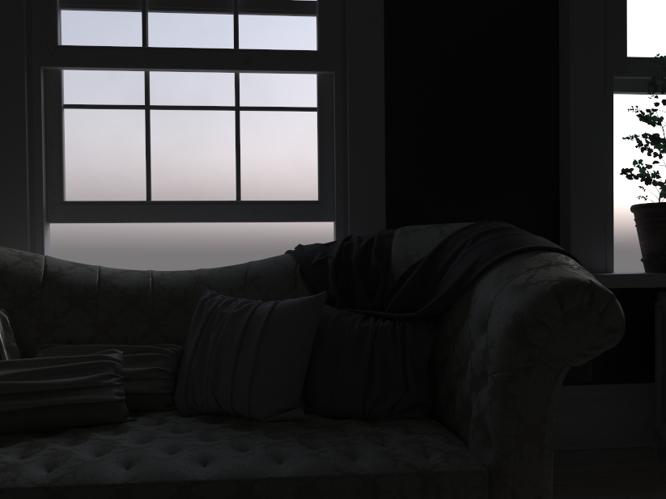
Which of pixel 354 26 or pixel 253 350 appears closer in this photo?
pixel 253 350

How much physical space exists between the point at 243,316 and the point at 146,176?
4.00 feet

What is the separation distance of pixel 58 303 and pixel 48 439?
71 cm

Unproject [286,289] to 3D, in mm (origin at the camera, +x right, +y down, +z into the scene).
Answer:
(-184, 162, 2863)

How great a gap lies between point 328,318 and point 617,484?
61.0 inches

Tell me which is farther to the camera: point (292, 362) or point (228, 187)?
point (228, 187)

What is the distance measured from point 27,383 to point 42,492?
0.52m

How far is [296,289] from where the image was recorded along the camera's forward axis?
113 inches

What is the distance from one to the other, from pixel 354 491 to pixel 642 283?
2146mm

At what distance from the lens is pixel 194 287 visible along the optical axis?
290cm

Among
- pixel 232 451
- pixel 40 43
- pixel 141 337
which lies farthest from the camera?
pixel 40 43

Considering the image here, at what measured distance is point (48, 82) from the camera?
3.40m

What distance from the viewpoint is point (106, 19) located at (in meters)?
3.40

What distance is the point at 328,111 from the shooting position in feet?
11.6

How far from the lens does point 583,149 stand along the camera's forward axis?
3.58 meters

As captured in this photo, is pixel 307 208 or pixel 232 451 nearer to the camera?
pixel 232 451

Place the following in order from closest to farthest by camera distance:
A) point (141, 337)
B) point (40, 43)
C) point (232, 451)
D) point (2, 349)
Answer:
1. point (232, 451)
2. point (2, 349)
3. point (141, 337)
4. point (40, 43)

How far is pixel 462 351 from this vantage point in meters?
2.36

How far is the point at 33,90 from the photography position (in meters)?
3.34

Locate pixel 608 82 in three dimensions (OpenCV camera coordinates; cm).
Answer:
(138, -84, 363)

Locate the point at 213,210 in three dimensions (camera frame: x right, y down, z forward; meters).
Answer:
(-0.58, -0.19, 3.47)

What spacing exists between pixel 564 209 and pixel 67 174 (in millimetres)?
2450

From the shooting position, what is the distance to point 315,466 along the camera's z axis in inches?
76.8
